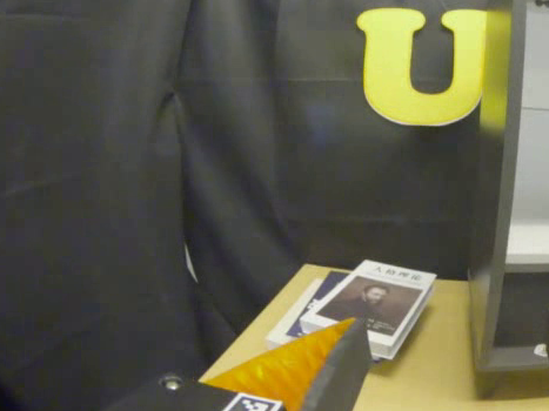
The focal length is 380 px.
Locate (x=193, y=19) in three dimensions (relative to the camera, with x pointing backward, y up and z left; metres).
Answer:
(-0.973, 0.567, 0.293)

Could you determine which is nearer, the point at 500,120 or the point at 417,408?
the point at 500,120

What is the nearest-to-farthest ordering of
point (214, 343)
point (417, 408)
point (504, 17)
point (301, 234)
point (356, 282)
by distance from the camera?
point (504, 17), point (417, 408), point (356, 282), point (301, 234), point (214, 343)

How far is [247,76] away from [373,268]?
628 mm

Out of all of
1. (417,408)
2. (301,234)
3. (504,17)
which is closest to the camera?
(504,17)

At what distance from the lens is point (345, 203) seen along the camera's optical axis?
956 mm

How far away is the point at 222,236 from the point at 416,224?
55.4 centimetres

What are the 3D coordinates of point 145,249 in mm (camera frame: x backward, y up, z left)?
(-983, -143, 366)

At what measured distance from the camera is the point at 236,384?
117 mm

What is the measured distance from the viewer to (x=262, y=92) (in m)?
0.96

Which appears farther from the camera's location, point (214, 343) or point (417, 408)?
point (214, 343)

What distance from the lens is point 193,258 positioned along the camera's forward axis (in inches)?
45.87

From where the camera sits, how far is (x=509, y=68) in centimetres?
28.9

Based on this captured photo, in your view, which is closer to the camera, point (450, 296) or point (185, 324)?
point (450, 296)

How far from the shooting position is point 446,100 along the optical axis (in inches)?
29.95

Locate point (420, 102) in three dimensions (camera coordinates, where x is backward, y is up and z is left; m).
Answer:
(-0.791, 0.272, -0.331)

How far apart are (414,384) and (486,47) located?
0.72 meters

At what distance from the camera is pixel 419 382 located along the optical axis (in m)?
0.60

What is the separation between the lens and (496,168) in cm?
36.6

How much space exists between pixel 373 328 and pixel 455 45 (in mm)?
723

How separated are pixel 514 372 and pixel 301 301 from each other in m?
0.47

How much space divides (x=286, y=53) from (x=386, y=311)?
28.93 inches

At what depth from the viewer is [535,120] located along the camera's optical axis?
0.55 m
